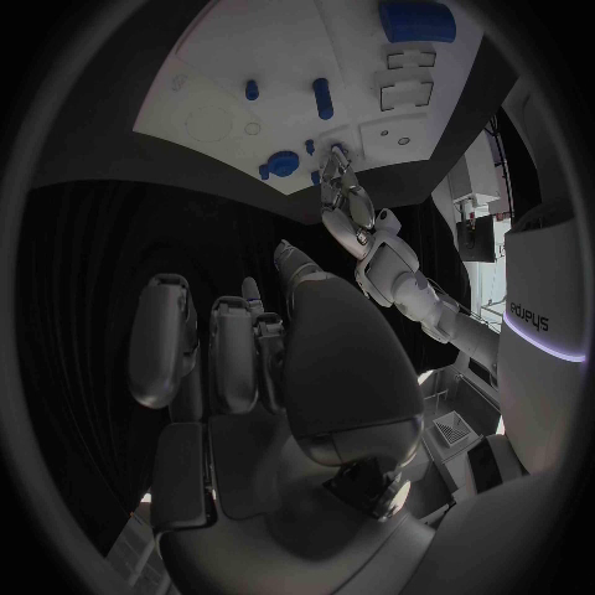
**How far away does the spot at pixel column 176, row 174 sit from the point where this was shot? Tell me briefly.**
About 23.5 centimeters.

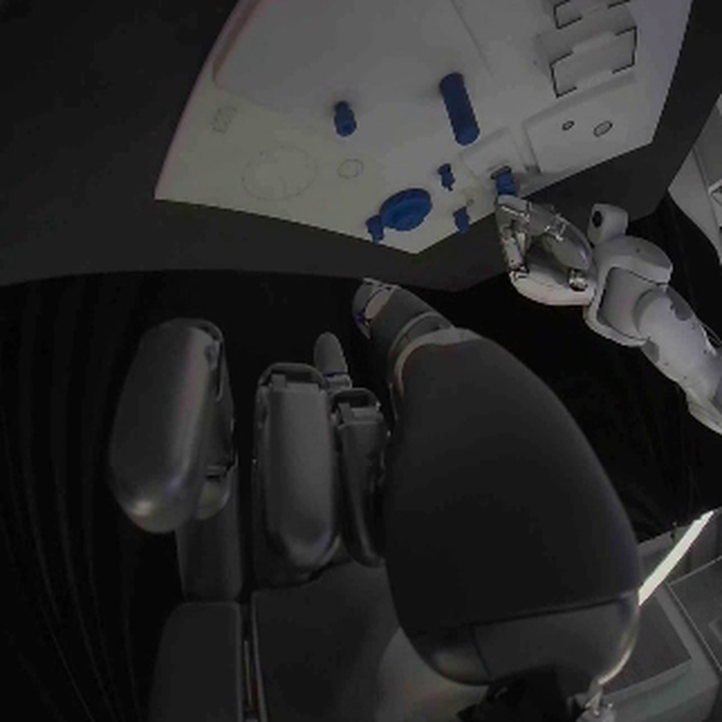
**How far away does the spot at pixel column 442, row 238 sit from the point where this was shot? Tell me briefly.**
About 47.5 centimeters.

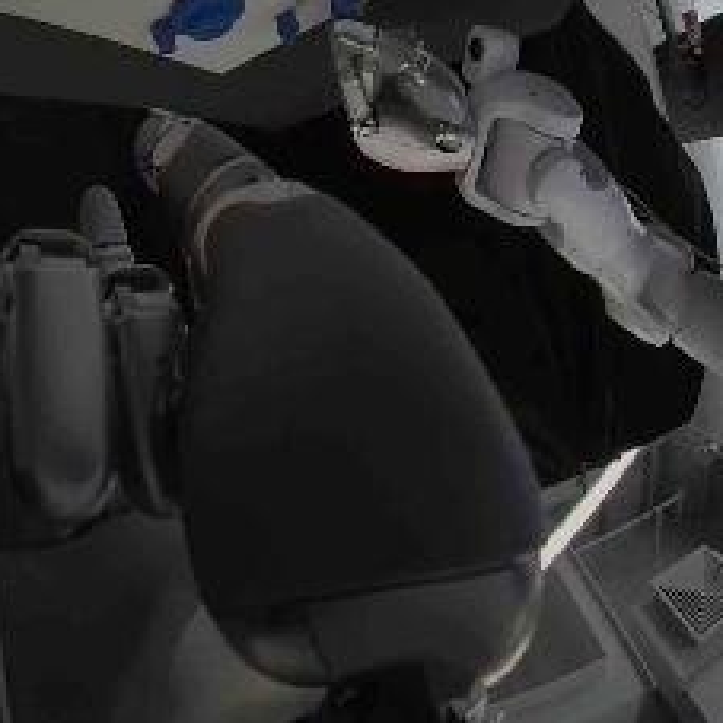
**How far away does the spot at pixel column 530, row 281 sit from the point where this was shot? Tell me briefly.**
About 127.9 centimeters.

